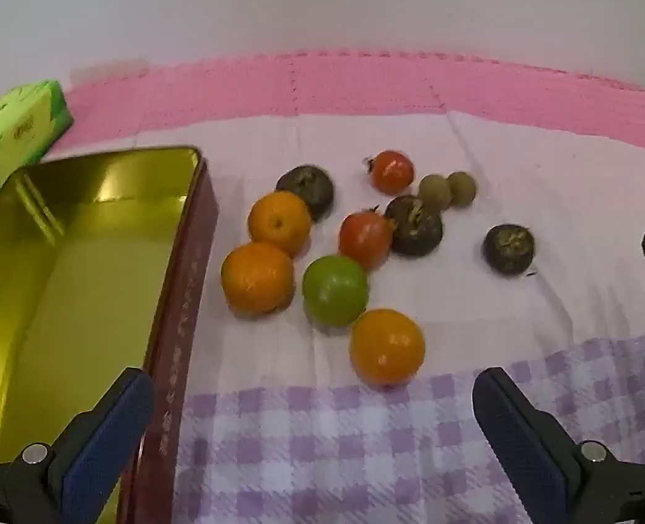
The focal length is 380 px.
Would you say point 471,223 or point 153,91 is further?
point 153,91

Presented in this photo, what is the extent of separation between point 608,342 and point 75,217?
37.1cm

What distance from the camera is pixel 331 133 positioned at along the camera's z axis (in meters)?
0.294

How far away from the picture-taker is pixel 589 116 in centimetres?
33.3

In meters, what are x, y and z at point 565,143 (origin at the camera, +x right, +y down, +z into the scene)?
(0.230, -0.112, 0.297)

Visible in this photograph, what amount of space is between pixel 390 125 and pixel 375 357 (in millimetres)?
213

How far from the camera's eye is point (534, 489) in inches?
2.42

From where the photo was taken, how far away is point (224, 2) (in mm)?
346

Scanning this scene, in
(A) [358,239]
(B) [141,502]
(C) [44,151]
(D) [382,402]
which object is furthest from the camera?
(C) [44,151]

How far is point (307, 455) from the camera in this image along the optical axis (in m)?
0.150

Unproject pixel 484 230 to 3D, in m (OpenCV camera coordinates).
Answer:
(0.104, -0.020, 0.229)

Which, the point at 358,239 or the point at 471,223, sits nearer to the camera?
the point at 358,239

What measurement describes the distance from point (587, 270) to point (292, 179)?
0.658 ft

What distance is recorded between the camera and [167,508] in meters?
0.131

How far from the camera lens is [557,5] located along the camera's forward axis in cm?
34.2

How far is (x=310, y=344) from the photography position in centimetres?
18.6

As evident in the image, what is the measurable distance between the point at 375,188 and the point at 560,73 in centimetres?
37.0

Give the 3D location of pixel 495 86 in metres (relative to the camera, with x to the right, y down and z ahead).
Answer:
(0.189, -0.189, 0.352)

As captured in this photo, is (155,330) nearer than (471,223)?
Yes

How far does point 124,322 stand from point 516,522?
0.228 metres

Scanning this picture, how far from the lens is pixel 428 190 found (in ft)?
0.760

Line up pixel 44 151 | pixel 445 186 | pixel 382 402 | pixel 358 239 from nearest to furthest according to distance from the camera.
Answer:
pixel 382 402 < pixel 358 239 < pixel 445 186 < pixel 44 151

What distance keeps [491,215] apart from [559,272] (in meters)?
0.061
